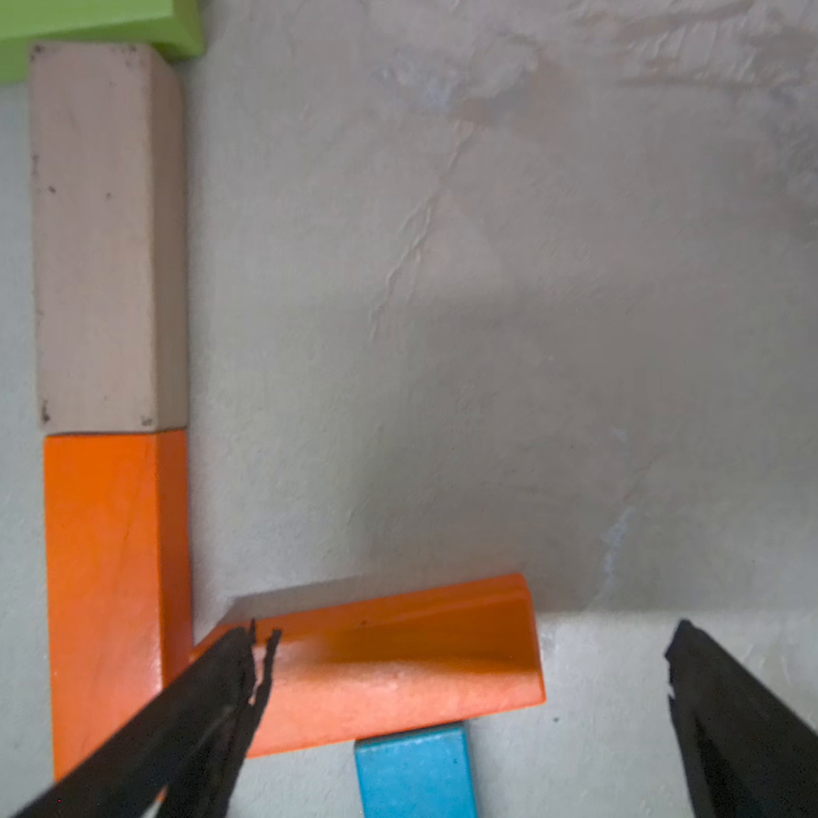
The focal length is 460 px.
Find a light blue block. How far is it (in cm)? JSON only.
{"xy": [414, 768], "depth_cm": 12.1}
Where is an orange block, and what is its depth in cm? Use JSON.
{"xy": [114, 478], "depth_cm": 11.7}
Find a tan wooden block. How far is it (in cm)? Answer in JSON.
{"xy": [105, 92], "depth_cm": 11.3}
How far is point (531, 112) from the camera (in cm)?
13.1
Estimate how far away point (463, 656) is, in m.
0.121
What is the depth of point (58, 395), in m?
0.115
